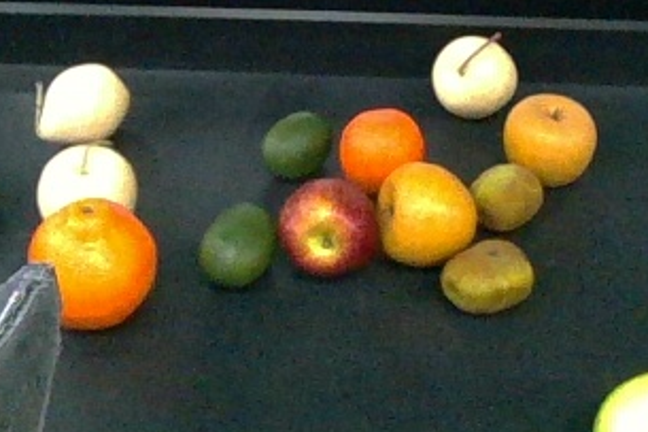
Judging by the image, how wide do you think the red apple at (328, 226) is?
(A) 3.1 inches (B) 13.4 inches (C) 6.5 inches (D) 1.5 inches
A
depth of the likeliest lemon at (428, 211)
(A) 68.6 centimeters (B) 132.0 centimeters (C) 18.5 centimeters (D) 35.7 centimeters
A
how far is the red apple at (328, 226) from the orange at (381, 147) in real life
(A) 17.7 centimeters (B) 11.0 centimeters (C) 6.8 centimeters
B
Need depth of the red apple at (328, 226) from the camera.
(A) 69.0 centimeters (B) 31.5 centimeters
A
